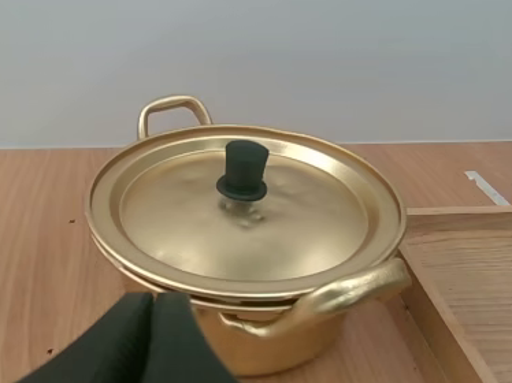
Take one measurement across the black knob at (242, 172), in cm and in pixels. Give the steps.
Actual span ≈ 3.2 cm
Edge pixels: (240, 200), (245, 140)
Span in pixels = √((245 − 240)² + (200 − 140)²) = 60 px
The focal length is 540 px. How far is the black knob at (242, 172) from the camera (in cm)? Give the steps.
Distance from the camera = focal length × actual span / span in pixels = 540 × 3.2 / 60 = 28.8 cm
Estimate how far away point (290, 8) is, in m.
0.442
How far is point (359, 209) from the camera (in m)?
0.291
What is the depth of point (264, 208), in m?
0.278
